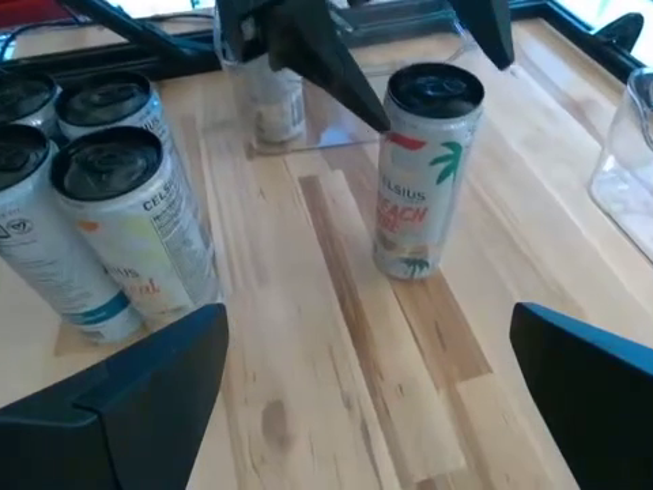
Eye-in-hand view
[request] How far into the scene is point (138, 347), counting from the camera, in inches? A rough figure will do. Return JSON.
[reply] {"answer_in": 3}
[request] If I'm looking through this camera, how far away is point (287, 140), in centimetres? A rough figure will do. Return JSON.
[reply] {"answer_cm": 46}
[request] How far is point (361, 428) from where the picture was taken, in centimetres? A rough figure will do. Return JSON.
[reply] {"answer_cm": 28}
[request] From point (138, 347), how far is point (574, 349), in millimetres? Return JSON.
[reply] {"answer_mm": 80}
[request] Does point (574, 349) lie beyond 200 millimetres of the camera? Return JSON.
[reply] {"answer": false}
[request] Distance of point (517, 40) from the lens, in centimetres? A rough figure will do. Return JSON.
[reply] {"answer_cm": 59}
